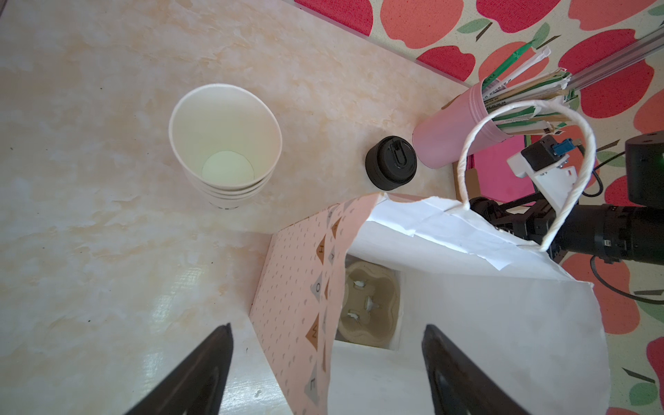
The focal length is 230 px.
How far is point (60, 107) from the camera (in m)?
0.279
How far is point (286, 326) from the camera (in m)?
0.164
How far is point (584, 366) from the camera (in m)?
0.171
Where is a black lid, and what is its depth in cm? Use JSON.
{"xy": [390, 162], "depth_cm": 39.8}
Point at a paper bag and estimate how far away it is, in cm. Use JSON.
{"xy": [411, 235], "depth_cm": 16.1}
